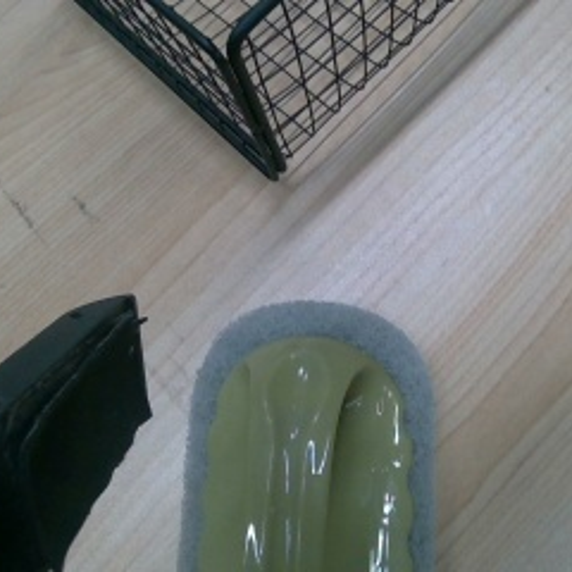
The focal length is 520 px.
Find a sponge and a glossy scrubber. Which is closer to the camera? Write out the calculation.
Sponge: at (296, 322), depth: about 18.7 cm
Glossy scrubber: at (308, 470), depth: about 12.7 cm
Compare the depths: 12.7 < 18.7
Answer: glossy scrubber
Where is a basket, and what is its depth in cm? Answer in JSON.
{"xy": [284, 65], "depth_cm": 21.3}
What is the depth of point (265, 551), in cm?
12.5
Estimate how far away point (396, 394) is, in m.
0.153
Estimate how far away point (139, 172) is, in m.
0.212
